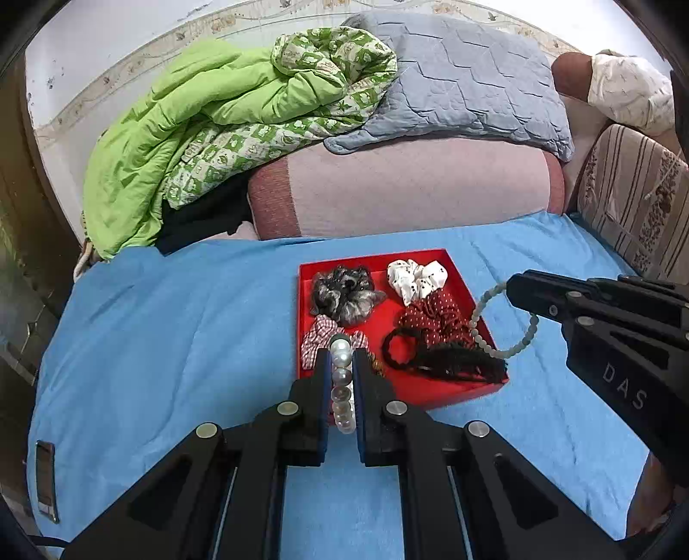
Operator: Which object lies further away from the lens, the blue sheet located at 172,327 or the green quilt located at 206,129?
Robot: green quilt
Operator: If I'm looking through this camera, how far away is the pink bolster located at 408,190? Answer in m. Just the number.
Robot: 0.484
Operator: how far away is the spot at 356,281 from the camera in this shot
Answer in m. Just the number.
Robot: 0.357
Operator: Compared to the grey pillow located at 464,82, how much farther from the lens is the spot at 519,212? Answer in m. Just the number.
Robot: 0.134
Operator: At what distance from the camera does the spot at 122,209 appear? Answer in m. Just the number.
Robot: 0.418
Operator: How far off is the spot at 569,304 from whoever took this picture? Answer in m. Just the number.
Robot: 0.083
